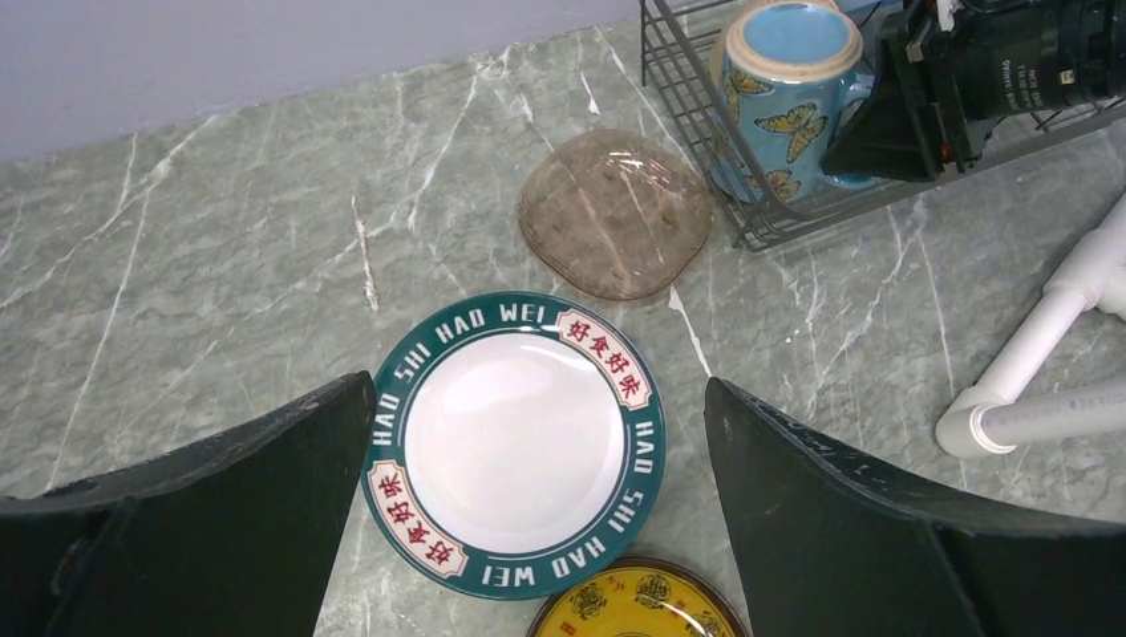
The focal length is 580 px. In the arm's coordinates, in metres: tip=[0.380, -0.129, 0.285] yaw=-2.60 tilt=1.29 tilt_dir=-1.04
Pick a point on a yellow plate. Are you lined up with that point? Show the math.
Yellow plate: pixel (643, 600)
Where the gripper would land if it went straight down: (537, 496)
Error right in the picture ≈ 0.070 m
Error up in the picture ≈ -0.063 m
Picture right, in the arm's axes = (cos(yaw), sin(yaw)) = (cos(-2.60), sin(-2.60)) = (-0.857, -0.516)
Picture up, in the arm's axes = (-sin(yaw), cos(yaw)) = (0.516, -0.857)
Move = error right × picture right + error up × picture up = 0.070 × (-0.857, -0.516) + (-0.063) × (0.516, -0.857) = (-0.092, 0.018) m
Goal = tip + move = (0.380, -0.129) + (-0.092, 0.018) = (0.288, -0.111) m
Length of the move = √((-0.092)² + 0.018²) = 0.094 m
Lined up (within 0.02 m)? 0.094 ≥ 0.02, so no
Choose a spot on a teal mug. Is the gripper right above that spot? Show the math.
Teal mug: pixel (792, 80)
Where the gripper would land if it went straight down: (537, 496)
Error right in the picture ≈ 0.147 m
Error up in the picture ≈ 0.231 m
Picture right, in the arm's axes = (cos(yaw), sin(yaw)) = (cos(-2.60), sin(-2.60)) = (-0.857, -0.516)
Picture up, in the arm's axes = (-sin(yaw), cos(yaw)) = (0.516, -0.857)
Move = error right × picture right + error up × picture up = 0.147 × (-0.857, -0.516) + 0.231 × (0.516, -0.857) = (-0.007, -0.274) m
Goal = tip + move = (0.380, -0.129) + (-0.007, -0.274) = (0.373, -0.403) m
Length of the move = √((-0.007)² + (-0.274)²) = 0.274 m
Lined up (within 0.02 m)? 0.274 ≥ 0.02, so no
